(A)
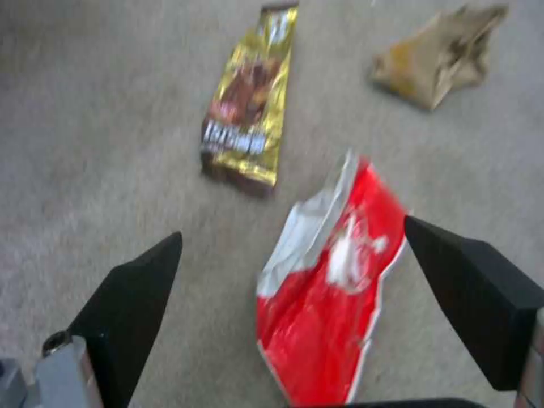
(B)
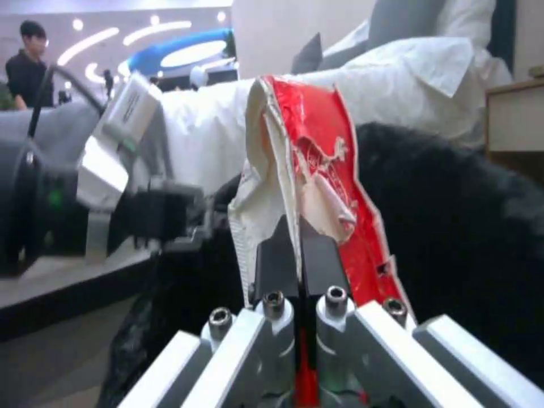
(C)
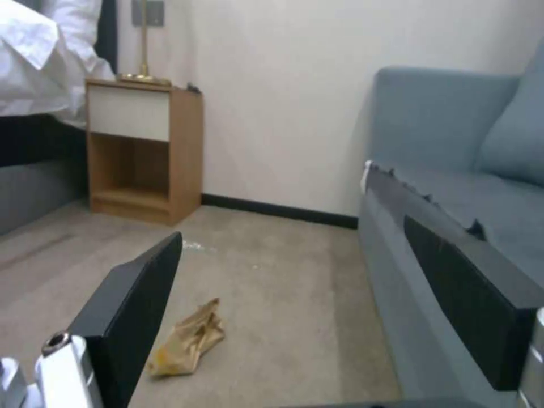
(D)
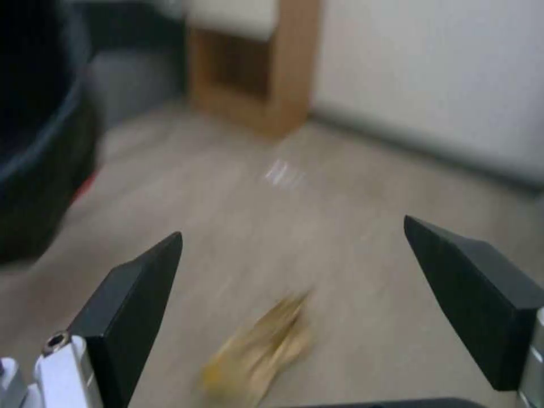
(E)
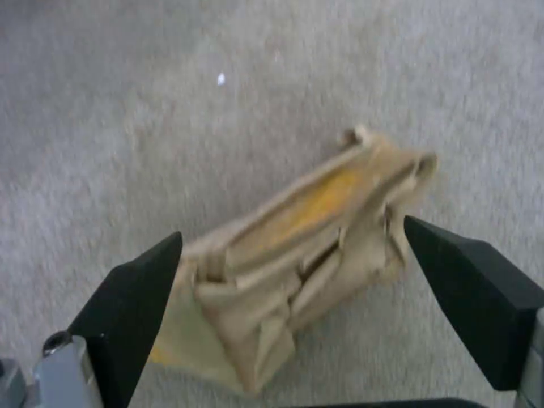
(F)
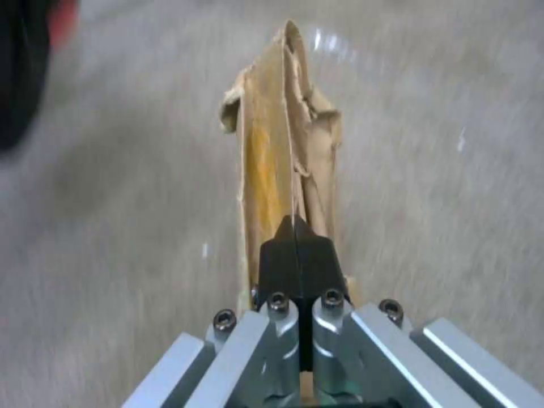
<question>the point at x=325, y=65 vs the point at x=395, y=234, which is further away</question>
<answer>the point at x=325, y=65</answer>
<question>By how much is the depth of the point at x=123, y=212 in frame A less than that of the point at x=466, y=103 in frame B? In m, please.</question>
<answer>0.687 metres</answer>
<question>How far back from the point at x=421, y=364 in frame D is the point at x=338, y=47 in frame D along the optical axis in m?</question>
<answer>approx. 0.669 metres</answer>
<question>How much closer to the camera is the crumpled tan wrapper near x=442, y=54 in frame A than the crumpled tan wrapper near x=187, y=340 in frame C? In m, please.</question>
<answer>0.233 metres</answer>
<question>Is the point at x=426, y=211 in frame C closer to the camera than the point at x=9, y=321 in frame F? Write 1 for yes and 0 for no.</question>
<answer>0</answer>
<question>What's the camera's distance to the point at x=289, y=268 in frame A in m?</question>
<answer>approx. 0.200 metres</answer>
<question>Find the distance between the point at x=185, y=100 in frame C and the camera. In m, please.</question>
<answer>approx. 1.227 metres</answer>
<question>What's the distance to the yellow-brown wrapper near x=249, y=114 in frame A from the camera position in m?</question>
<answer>approx. 0.283 metres</answer>
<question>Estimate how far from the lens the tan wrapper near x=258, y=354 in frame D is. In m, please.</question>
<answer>approx. 0.383 metres</answer>
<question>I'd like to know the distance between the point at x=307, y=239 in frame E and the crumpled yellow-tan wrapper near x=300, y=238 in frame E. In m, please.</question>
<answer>approx. 0.004 metres</answer>
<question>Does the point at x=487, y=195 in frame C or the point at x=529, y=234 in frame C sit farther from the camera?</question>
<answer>the point at x=487, y=195 in frame C</answer>
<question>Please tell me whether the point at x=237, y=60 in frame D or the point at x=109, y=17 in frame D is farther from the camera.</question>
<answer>the point at x=237, y=60 in frame D</answer>
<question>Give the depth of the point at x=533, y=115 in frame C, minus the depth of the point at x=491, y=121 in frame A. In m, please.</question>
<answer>0.471 metres</answer>
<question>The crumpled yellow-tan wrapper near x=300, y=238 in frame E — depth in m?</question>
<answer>approx. 0.154 metres</answer>
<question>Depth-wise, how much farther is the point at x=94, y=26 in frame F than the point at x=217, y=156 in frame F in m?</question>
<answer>approx. 0.191 metres</answer>
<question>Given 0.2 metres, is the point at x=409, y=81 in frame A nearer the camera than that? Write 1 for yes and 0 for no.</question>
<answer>0</answer>
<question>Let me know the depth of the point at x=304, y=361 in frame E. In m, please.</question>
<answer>approx. 0.173 metres</answer>
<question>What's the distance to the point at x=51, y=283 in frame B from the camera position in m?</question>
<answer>approx. 0.602 metres</answer>
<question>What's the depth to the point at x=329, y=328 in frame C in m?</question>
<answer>approx. 0.728 metres</answer>
